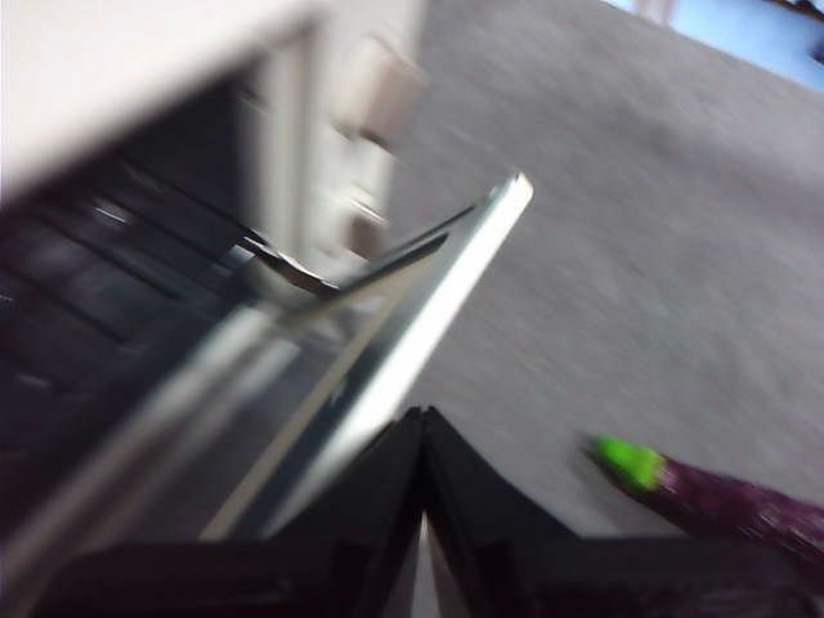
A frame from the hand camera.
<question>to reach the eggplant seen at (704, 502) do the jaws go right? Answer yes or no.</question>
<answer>yes</answer>
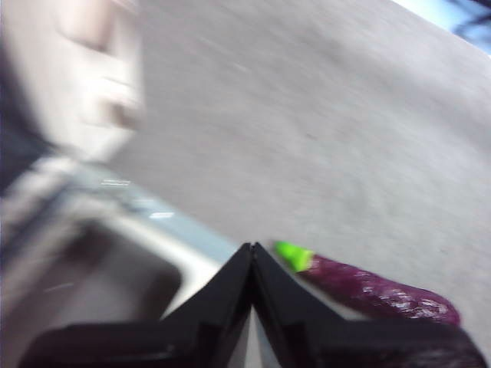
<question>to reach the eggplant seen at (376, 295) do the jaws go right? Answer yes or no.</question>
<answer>yes</answer>
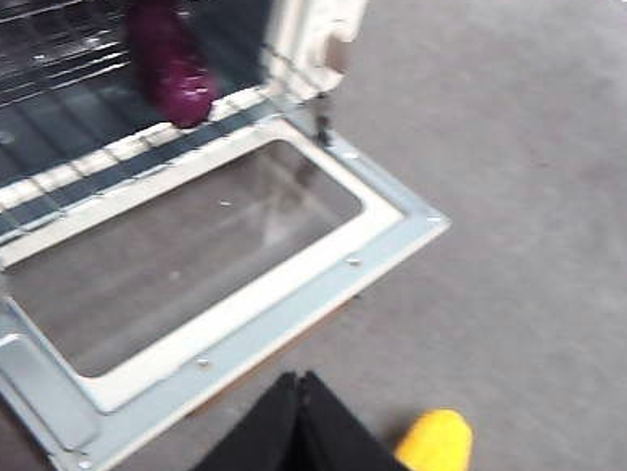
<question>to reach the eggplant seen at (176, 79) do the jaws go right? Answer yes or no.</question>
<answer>no</answer>
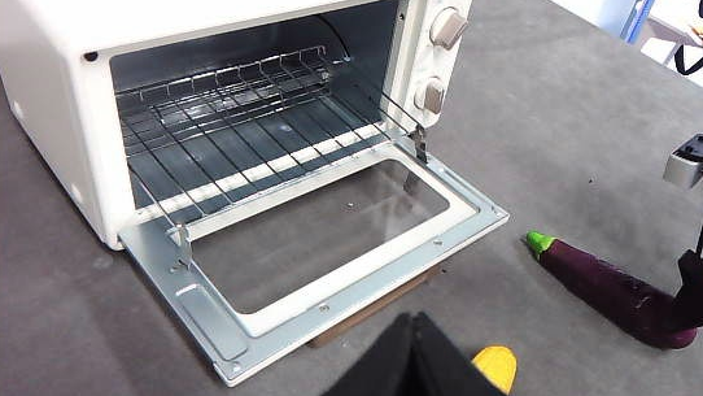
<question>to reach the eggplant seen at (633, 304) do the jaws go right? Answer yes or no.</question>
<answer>yes</answer>
